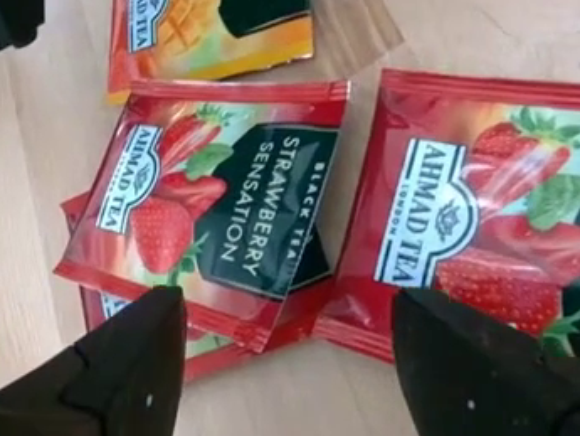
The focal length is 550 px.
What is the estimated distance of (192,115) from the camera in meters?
0.155

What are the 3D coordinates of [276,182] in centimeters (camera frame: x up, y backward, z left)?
(0.9, -13.4, 0.4)

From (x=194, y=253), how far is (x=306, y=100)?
0.159 ft

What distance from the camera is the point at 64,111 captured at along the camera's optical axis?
0.196 meters

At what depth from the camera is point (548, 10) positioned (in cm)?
12.1

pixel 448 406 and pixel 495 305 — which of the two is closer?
pixel 448 406

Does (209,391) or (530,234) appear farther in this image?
(209,391)

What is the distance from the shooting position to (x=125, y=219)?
0.496 ft

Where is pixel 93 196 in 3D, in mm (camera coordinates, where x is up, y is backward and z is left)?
(7, -161, 60)

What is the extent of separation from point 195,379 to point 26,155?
0.116 meters

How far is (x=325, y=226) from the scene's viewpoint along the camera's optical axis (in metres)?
0.136

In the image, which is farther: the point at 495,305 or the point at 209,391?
the point at 209,391

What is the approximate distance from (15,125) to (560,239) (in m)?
0.195

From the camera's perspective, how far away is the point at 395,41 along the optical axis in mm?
137

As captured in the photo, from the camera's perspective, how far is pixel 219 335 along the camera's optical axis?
5.12 inches

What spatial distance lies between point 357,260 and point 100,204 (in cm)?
7.9

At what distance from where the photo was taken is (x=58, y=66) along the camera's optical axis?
0.202 meters
